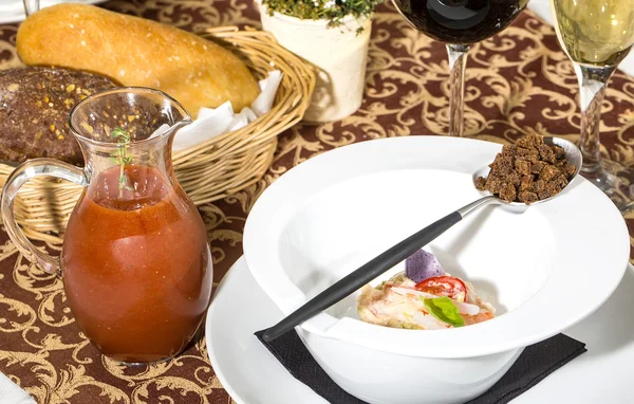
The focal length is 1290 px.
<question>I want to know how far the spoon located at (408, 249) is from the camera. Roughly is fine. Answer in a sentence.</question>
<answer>The spoon located at (408, 249) is at a depth of 77 centimetres.</answer>
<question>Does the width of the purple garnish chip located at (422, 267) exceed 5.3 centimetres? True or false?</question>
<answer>False</answer>
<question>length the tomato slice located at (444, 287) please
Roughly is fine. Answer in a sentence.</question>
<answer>Tip to tip, the tomato slice located at (444, 287) measures about 3 centimetres.</answer>
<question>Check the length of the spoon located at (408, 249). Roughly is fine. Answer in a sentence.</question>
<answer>The longest side of the spoon located at (408, 249) is approximately 21 centimetres.</answer>
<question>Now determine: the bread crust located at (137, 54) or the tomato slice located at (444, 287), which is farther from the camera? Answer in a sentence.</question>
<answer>Measured from the camera, the farther of the bread crust located at (137, 54) and the tomato slice located at (444, 287) is the bread crust.</answer>
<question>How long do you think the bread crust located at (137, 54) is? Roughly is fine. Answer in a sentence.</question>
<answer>The span of the bread crust located at (137, 54) along its longest direction is 20 centimetres.</answer>
